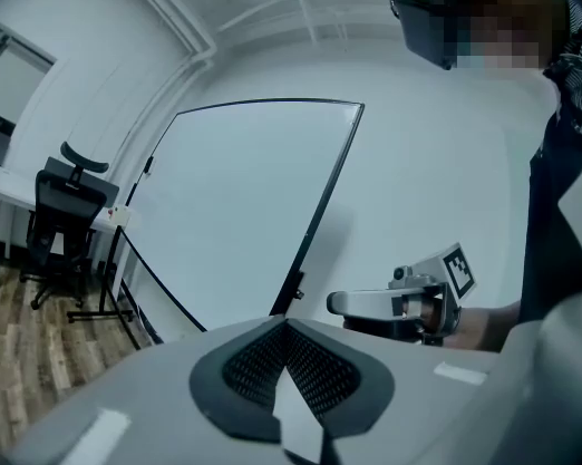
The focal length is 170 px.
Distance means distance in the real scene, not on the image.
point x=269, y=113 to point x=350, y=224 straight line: 597 mm
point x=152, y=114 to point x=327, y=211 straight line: 2207 mm
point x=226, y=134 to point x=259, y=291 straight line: 647 mm
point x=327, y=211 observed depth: 817 mm
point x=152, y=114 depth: 1332 mm
